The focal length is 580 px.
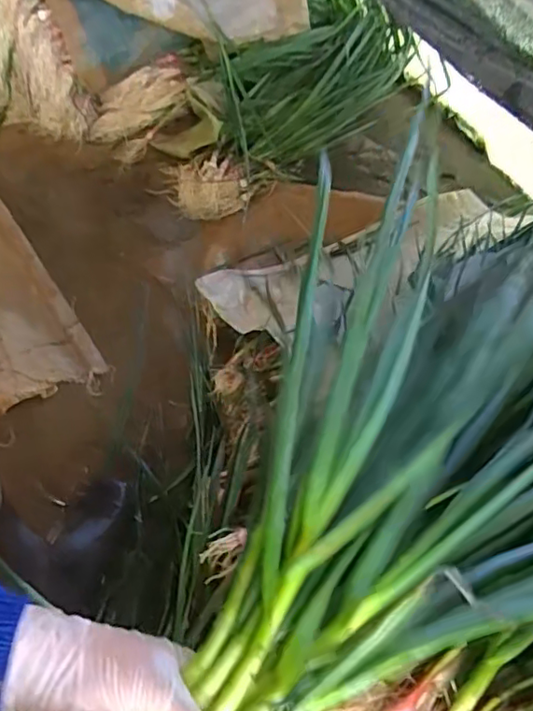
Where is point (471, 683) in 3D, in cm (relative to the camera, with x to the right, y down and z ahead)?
(13.2, 21.3, 36.3)

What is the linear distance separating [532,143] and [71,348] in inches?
34.84

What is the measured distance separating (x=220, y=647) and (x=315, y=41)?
1105 millimetres

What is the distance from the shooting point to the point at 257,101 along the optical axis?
109.9cm

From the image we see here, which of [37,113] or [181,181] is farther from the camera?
[37,113]

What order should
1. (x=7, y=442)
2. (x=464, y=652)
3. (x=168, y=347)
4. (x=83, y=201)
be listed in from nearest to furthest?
(x=464, y=652)
(x=7, y=442)
(x=168, y=347)
(x=83, y=201)

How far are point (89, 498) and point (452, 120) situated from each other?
945mm

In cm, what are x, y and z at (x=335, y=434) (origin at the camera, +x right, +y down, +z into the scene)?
(4.7, 5.7, 40.2)

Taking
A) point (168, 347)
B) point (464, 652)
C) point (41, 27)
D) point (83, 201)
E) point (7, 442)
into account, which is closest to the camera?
point (464, 652)

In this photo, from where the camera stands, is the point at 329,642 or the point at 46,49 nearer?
the point at 329,642

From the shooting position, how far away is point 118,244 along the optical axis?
3.468 ft

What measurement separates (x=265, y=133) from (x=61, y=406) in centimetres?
62.8

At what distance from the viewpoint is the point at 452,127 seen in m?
1.14

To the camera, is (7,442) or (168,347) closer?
(7,442)

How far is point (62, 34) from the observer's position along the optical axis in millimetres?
1002

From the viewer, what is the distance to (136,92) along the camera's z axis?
1.10m

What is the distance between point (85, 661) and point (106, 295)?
0.73 metres

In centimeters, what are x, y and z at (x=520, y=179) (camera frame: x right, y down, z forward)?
(46.9, -32.0, 110.7)

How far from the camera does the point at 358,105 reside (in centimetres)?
111.7

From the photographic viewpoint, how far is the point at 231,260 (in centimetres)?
97.5

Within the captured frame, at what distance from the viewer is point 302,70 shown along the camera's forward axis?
3.722ft

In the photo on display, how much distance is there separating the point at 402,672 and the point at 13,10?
43.86 inches

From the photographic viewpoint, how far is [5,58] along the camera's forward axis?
42.78 inches
